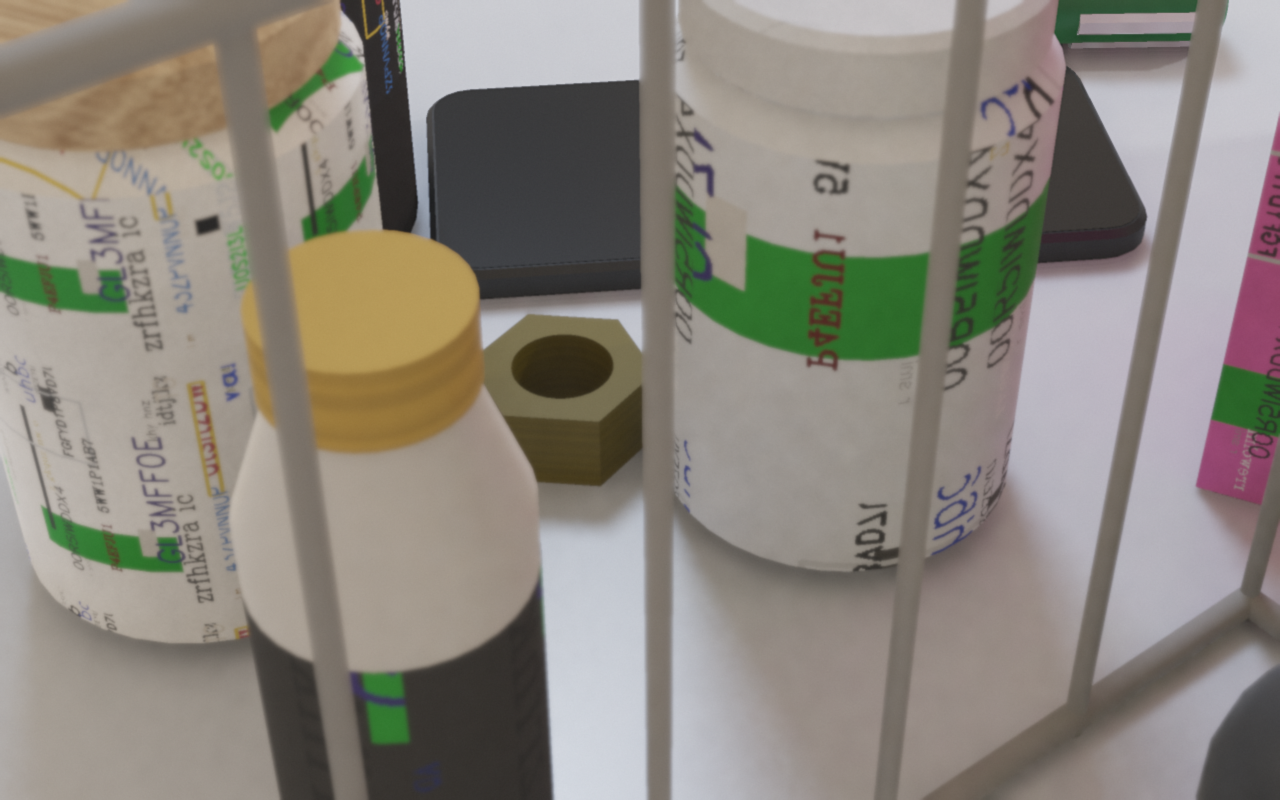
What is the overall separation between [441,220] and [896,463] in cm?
14.3

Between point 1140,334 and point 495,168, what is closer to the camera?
point 1140,334

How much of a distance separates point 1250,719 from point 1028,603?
8.1cm

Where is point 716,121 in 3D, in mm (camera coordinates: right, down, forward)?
(12, -44, 327)

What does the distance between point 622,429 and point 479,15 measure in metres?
0.185

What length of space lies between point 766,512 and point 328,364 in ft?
0.452

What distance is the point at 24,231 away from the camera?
308 millimetres

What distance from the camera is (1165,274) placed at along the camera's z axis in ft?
0.948

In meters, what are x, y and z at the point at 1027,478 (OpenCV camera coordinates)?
(0.076, 0.015, 0.403)

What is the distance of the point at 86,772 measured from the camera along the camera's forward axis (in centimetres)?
34.8

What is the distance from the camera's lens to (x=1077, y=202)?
1.514ft

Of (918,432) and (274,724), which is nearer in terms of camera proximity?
(918,432)

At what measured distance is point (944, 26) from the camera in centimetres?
31.1

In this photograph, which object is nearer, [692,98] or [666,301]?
[666,301]

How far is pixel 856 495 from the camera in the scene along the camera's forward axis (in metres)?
0.363

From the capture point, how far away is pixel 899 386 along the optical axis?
348mm

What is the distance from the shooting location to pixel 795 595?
0.379 m
